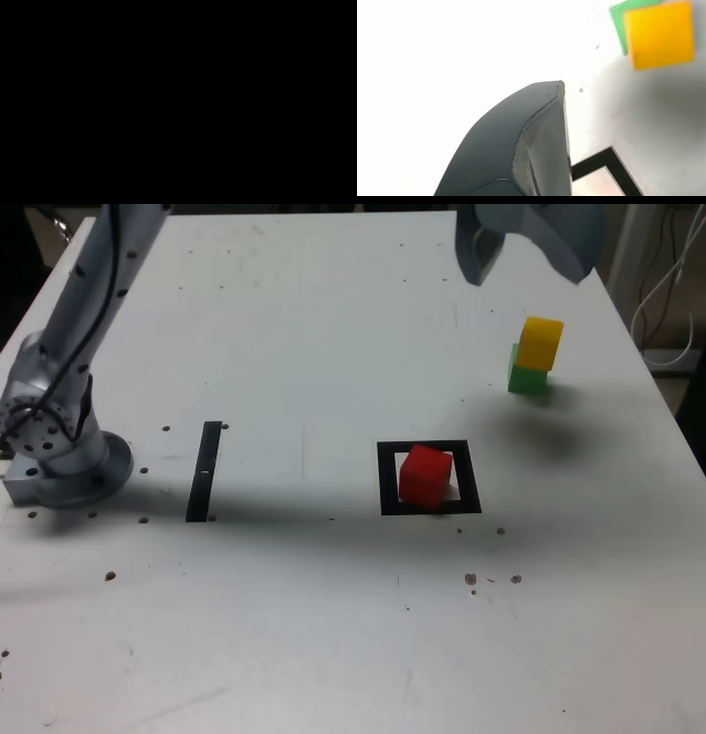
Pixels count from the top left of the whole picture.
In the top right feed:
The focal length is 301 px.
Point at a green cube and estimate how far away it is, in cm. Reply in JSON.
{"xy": [621, 15], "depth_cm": 23.3}
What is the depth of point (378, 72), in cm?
31.8
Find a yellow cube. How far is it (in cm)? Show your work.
Location: (660, 34)
Opposite edges: (627, 40), (693, 29)
Size in pixels = √((693 − 627)² + (40 − 29)²) = 67 px
Actual size ≈ 4.6 cm
Distance from the camera = focal length × actual size / size in pixels = 301 × 4.6 / 67 = 20.7 cm
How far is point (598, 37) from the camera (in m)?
0.278
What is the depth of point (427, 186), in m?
0.364
